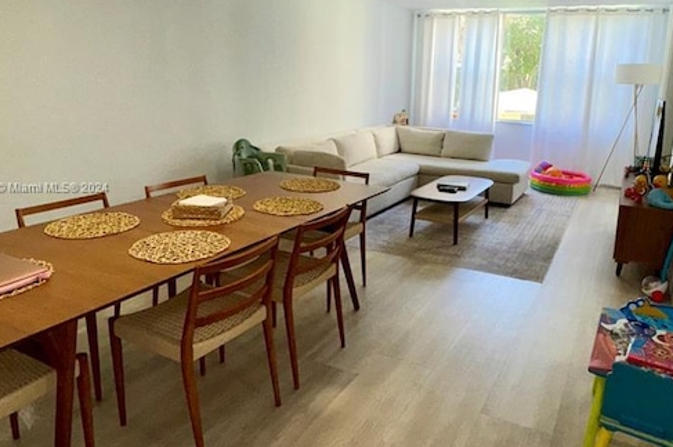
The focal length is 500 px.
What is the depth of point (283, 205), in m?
2.625
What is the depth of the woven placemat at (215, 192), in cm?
286.8
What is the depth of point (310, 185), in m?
3.113
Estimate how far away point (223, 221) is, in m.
2.338
